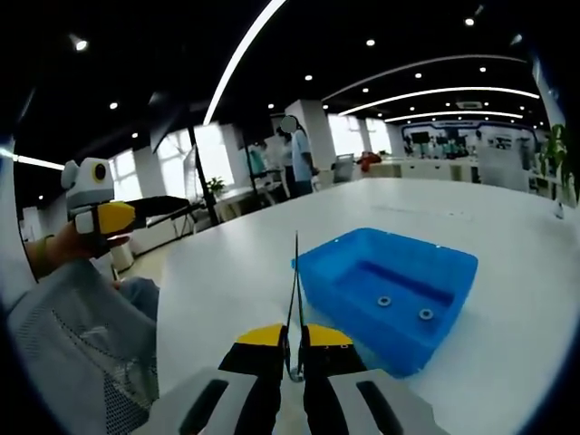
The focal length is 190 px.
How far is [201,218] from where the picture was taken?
2.189 metres

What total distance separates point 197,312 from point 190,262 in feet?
0.718

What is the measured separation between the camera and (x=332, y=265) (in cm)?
23.3

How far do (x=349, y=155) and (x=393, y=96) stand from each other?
3.477m

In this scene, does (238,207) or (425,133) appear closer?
(238,207)

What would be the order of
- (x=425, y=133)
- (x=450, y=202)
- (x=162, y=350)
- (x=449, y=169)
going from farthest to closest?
(x=425, y=133) → (x=449, y=169) → (x=450, y=202) → (x=162, y=350)

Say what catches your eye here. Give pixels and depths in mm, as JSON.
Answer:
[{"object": "rectangular blue container", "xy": [399, 348], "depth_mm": 99}]

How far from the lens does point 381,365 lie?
0.371ft

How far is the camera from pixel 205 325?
200mm

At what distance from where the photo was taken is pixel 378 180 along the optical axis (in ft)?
3.159

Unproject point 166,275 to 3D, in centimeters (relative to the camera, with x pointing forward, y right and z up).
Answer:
(36.6, -29.3, -9.8)

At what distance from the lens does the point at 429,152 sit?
13.017ft

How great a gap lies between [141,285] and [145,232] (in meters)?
3.894

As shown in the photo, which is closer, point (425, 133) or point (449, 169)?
point (449, 169)

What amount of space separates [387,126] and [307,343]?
674.9 centimetres

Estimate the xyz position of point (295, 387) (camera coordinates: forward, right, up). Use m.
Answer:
(0.114, 0.002, -0.121)

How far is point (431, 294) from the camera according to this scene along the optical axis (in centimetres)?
15.9

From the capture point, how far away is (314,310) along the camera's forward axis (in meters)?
0.199
